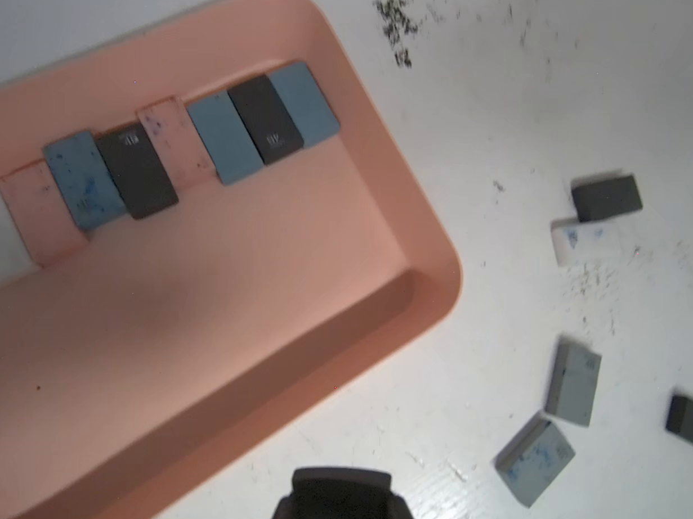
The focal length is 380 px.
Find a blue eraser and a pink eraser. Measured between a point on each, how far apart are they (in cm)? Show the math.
Blue eraser: at (80, 174), depth ≈ 19.5 cm
Pink eraser: at (50, 234), depth ≈ 19.0 cm
Difference in the image plane ≈ 3.2 cm
Depth difference = 19.5 − 19.0 = 0.5 cm
Total distance = √(difference in the image plane² + depth difference²) = √(3.2² + 0.5²) = 3.2 cm
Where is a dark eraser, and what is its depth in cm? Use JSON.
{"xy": [609, 197], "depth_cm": 26.0}
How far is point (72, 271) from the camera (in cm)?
19.8
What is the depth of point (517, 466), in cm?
22.4
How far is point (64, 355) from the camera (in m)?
0.193
